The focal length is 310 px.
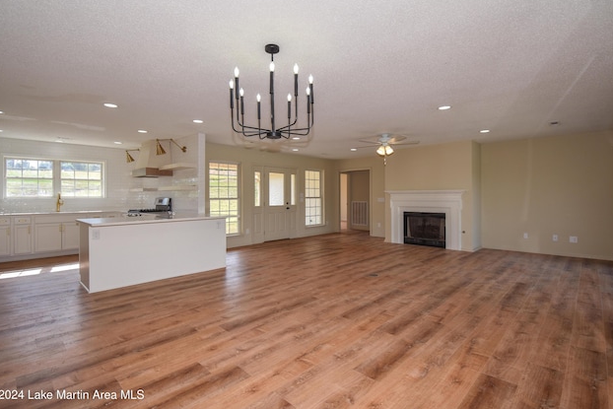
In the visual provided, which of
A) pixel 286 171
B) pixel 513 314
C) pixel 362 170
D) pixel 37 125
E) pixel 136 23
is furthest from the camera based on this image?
pixel 362 170

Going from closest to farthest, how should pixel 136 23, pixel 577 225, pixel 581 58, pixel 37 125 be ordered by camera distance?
pixel 136 23 → pixel 581 58 → pixel 37 125 → pixel 577 225

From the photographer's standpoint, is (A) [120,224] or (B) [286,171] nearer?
(A) [120,224]

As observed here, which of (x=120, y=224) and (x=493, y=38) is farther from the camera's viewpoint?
(x=120, y=224)

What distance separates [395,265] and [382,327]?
2.57 metres

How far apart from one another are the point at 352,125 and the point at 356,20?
122 inches

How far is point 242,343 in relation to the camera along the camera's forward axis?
8.38 ft

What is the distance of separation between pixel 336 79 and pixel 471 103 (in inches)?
77.9

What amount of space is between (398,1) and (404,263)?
14.4ft

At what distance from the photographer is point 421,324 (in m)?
2.91

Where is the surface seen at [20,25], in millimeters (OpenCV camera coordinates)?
(-1936, -1212, 2052)

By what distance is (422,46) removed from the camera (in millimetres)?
2419

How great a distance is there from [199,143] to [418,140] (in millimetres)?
4394

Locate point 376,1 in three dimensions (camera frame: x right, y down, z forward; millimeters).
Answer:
(424, -1221, 1846)

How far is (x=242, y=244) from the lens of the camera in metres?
7.50

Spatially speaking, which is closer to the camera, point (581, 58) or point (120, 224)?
point (581, 58)

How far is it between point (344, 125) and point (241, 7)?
3380mm

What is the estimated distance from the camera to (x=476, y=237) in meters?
6.74

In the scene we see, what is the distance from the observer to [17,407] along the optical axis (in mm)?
1773

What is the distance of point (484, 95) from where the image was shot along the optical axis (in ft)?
11.7

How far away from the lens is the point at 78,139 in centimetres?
615

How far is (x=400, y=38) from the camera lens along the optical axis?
2294 millimetres

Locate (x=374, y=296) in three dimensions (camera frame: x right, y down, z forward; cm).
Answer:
(82, 110, 370)
